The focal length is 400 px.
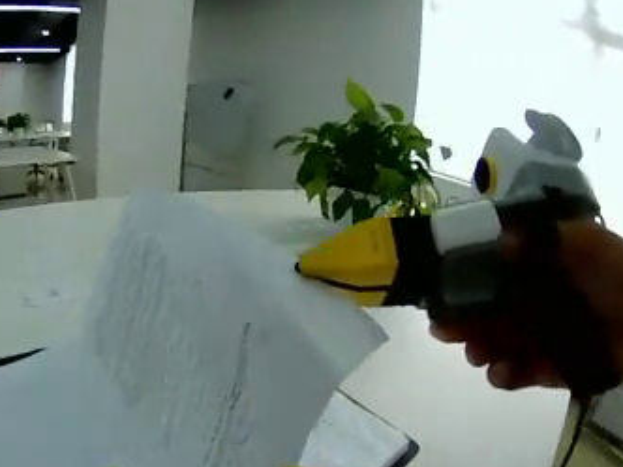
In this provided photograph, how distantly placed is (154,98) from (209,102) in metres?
0.85

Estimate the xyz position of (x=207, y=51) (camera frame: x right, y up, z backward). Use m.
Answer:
(-0.952, 1.922, -3.710)

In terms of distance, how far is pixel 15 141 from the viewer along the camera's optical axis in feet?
11.92

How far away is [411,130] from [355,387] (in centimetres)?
70.9

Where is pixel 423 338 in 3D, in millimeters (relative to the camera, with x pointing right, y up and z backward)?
(167, -143, -544)

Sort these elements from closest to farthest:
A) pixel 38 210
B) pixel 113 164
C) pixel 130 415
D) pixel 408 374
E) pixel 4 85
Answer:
pixel 130 415, pixel 408 374, pixel 38 210, pixel 113 164, pixel 4 85

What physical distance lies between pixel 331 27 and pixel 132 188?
6.665 ft

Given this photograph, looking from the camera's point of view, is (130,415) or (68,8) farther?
(68,8)

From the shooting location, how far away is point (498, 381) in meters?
0.19

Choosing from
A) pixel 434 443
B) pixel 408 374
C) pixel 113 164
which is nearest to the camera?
pixel 434 443

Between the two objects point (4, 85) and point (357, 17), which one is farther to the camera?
point (4, 85)

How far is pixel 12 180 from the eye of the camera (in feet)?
12.13

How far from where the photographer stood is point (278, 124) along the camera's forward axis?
319.9cm

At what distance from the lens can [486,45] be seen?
214.3 centimetres

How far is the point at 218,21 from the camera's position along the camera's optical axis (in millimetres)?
3591

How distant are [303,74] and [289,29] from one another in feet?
1.58

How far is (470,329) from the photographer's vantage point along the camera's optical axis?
0.606 feet

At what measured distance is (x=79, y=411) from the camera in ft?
0.85

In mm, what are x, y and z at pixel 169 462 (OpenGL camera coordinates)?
(-95, -165, -236)

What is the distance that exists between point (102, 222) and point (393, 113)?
29.88 inches

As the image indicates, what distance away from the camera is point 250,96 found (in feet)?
10.81

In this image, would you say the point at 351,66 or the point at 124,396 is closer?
the point at 124,396

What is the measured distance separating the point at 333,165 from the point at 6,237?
72.9cm
